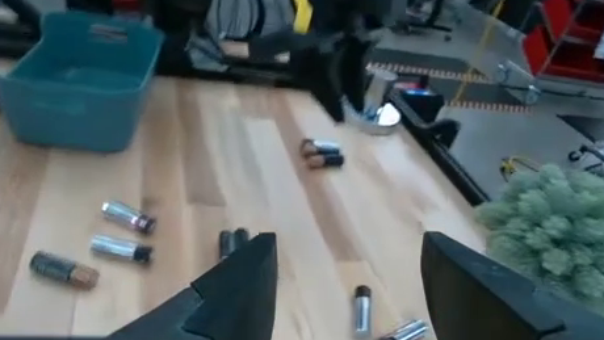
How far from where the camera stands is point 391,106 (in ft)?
2.286

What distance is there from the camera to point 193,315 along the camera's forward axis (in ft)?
0.212

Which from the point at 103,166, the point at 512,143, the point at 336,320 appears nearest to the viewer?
the point at 336,320

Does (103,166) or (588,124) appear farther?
(588,124)

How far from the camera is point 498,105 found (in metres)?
3.561

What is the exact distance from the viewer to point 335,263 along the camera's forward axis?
40.9cm

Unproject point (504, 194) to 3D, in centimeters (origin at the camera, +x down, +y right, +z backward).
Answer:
(2.4, 19.8, -40.9)

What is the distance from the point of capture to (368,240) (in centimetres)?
44.8

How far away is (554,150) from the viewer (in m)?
3.098

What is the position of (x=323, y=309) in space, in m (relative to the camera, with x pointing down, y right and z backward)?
(0.119, 0.019, -0.359)

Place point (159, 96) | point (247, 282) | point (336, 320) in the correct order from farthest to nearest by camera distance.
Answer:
point (159, 96), point (336, 320), point (247, 282)

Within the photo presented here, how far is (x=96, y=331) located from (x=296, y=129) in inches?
14.96

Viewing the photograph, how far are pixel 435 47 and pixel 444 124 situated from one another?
13.394 ft

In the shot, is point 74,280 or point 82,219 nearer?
point 74,280

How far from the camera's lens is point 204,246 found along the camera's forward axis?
0.386 meters

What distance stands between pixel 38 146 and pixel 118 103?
10.5 cm

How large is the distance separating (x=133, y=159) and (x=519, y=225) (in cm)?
38.7

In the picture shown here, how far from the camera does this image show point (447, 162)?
61.1 cm

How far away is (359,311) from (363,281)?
0.152ft

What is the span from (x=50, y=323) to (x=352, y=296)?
0.778ft

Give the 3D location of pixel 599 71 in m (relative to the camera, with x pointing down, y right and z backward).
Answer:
(-0.888, 2.681, -3.768)

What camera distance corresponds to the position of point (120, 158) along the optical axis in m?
0.459

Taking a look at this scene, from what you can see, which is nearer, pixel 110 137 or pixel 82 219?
pixel 82 219
